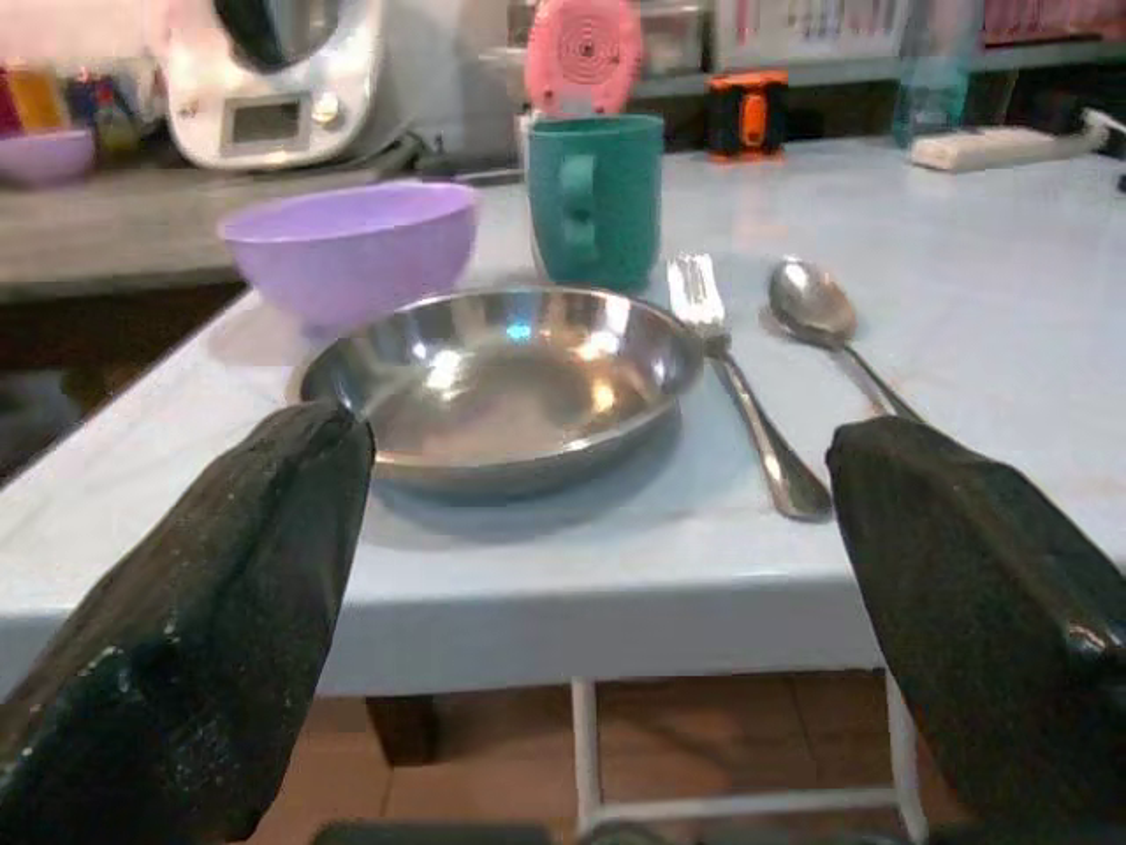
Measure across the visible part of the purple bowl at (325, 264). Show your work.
Physical size ≈ 11.9 cm
Opposite edges: (246, 278), (473, 240)
Apparent size = √((473 − 246)² + (278 − 240)²) = 230 px
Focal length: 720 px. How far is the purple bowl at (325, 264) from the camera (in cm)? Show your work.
Distance from the camera = focal length × physical size / apparent size = 720 × 11.9 / 230 = 37.3 cm
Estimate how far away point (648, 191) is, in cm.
39.0
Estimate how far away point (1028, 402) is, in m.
0.281
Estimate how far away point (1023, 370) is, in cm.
30.6
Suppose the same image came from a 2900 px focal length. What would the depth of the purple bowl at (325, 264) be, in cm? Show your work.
Distance from the camera = focal length × physical size / apparent size = 2900 × 11.9 / 230 = 150.0 cm
